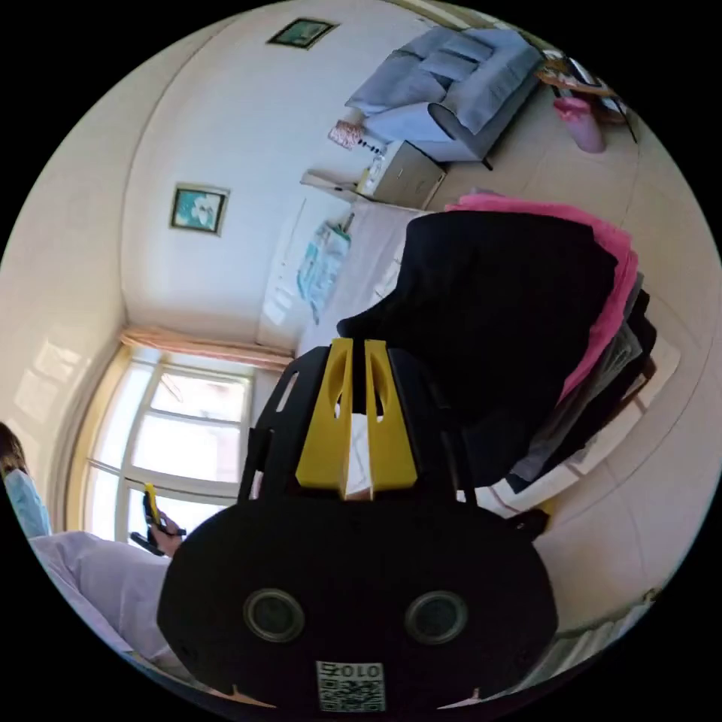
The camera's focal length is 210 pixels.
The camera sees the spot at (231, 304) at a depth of 75 inches.
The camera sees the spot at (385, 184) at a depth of 48 inches.
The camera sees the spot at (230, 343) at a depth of 80 inches.
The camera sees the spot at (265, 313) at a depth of 82 inches.
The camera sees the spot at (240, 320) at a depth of 81 inches.
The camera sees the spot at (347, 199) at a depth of 57 inches.
